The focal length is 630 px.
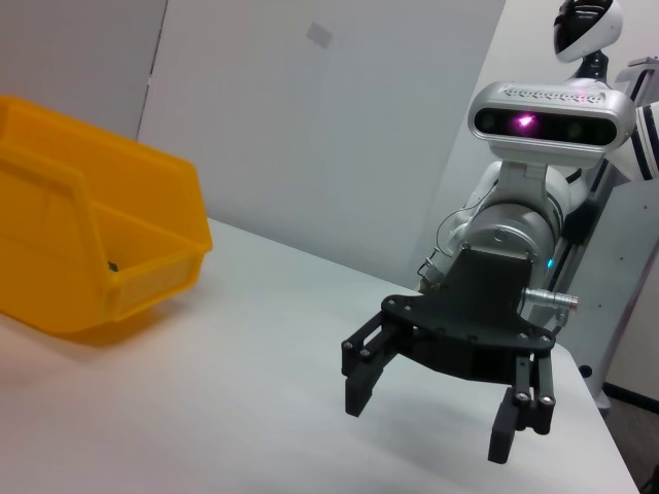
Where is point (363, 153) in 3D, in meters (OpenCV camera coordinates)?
(0.053, -0.123, 0.800)

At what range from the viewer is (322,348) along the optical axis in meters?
0.54

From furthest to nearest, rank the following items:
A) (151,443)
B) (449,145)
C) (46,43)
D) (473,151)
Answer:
(473,151), (449,145), (46,43), (151,443)

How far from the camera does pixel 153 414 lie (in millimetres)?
381

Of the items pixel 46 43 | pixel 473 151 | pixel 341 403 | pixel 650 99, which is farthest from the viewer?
pixel 473 151

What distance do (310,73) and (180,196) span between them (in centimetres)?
34.5

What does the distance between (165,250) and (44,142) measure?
0.14 m

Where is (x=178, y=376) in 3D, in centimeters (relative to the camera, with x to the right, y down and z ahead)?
(-9.8, 8.6, 42.9)

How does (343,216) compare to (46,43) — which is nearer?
(46,43)

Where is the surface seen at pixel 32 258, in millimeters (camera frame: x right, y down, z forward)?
(-189, 6, 412)

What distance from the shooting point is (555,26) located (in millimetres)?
1926

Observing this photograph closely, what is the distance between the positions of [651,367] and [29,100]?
8.046 ft

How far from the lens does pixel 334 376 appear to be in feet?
1.64

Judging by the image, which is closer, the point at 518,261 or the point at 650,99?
the point at 518,261

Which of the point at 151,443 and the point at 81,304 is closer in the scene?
the point at 151,443

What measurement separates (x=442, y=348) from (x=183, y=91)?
1.953 ft

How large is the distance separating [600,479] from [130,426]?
0.35 m

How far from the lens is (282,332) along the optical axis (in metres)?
0.55

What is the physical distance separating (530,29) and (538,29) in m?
0.03

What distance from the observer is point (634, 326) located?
7.837ft

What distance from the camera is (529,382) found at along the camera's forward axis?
312 mm

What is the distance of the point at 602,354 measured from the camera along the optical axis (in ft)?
6.32

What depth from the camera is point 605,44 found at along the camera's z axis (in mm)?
1861
